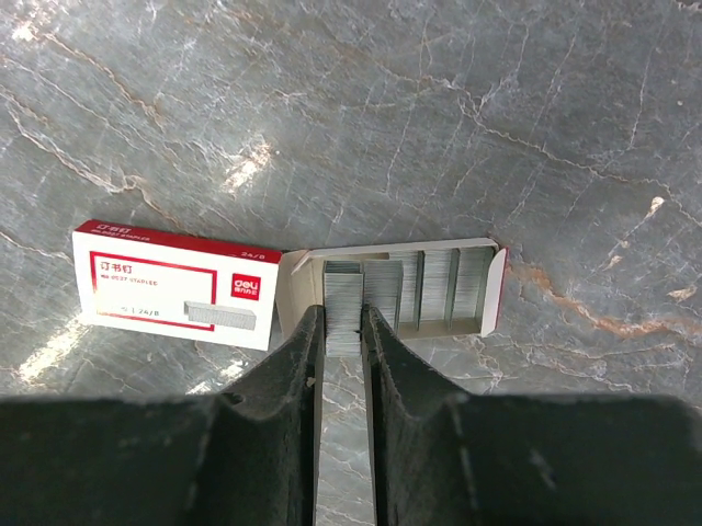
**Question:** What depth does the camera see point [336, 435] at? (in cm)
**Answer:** 21.2 centimeters.

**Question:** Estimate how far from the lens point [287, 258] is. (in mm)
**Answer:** 157 millimeters.

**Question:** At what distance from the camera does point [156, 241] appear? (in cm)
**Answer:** 14.6 centimeters.

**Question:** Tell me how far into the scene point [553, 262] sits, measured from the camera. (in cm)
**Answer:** 16.7 centimeters.

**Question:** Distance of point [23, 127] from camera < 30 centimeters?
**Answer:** Yes.

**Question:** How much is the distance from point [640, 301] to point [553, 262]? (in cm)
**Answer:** 4.7 centimeters.

